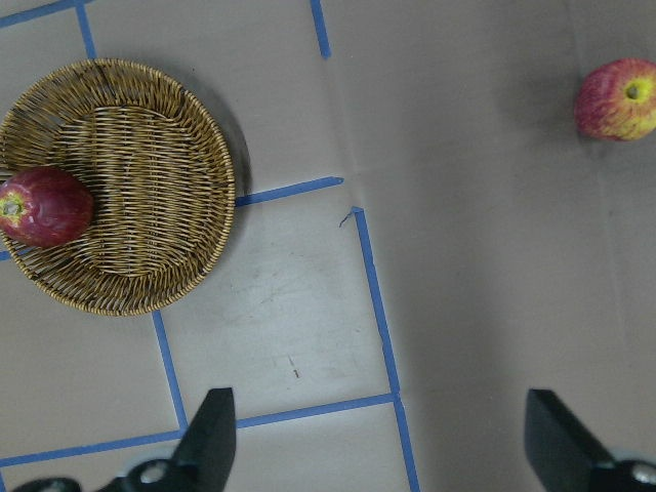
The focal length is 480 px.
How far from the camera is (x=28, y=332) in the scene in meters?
0.520

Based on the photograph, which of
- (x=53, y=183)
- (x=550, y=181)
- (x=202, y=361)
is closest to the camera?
(x=53, y=183)

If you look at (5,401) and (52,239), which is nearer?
(52,239)

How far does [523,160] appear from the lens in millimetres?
466

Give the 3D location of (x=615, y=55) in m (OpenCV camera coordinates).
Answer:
(0.263, -0.179, 0.450)

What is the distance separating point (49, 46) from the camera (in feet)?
1.589

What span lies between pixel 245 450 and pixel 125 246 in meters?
0.252

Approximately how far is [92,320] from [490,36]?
49.8 centimetres

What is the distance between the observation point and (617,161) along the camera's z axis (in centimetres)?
46.1

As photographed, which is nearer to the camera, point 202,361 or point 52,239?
point 52,239

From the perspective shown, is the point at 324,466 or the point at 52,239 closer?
the point at 52,239

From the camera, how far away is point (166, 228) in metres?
0.490

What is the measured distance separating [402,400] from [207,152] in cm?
32.1

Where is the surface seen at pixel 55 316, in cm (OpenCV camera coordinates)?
(-30.3, 7.7, 51.6)

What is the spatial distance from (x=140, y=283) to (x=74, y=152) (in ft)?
0.493

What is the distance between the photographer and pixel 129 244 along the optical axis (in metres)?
0.493

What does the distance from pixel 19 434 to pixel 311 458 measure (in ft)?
1.083

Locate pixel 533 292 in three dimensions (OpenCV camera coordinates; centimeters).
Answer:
(19.7, 4.7, 48.0)

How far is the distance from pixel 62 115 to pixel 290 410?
1.248ft

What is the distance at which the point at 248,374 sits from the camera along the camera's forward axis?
0.507 metres

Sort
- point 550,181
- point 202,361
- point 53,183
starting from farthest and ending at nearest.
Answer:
point 202,361
point 550,181
point 53,183

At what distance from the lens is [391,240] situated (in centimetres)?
48.2

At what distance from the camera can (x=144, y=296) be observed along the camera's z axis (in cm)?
47.9
